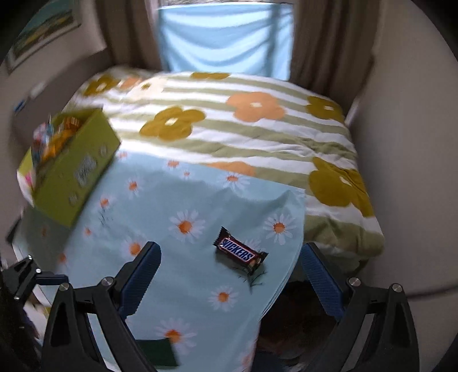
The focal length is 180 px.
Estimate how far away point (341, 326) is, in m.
0.040
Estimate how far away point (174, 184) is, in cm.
32.1
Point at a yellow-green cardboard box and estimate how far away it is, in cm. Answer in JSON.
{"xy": [83, 173], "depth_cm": 26.7}
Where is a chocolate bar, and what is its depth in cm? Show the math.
Pixel: (239, 252)
Edge pixels: (216, 239), (260, 265)
Apparent size = sqrt((260 - 216)**2 + (265 - 239)**2) = 51 px
Physical size ~ 7.5 cm
Depth = focal length * physical size / apparent size = 180 * 7.5 / 51 = 26.5 cm
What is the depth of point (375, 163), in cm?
61.1
